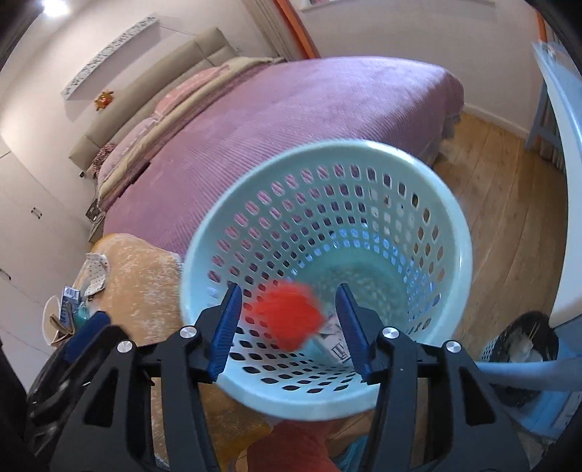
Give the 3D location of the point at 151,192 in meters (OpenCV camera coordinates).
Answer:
(-0.648, -0.203, 0.888)

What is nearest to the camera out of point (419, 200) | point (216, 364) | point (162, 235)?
point (216, 364)

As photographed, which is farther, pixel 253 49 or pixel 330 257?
pixel 253 49

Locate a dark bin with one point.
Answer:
[524, 348]

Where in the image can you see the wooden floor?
[501,203]

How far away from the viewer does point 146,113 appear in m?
1.51

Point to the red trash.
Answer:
(287,320)

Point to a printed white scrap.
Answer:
(338, 348)

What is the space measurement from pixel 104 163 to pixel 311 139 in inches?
68.31

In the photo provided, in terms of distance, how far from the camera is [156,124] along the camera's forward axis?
1.27 m

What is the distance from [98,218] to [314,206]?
2.42 meters

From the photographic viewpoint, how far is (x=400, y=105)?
530 millimetres

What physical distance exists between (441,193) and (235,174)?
56.1cm

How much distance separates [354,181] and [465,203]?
887 mm

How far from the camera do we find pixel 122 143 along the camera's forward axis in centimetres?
128.3

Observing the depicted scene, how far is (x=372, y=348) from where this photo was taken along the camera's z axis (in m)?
0.08

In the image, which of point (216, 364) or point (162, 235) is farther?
point (162, 235)

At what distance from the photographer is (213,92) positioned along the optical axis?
1.34 m

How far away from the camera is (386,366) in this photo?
6.5 centimetres

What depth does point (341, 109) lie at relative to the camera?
0.59 meters

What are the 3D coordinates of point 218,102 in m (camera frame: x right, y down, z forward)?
(-0.499, -0.921, 1.289)
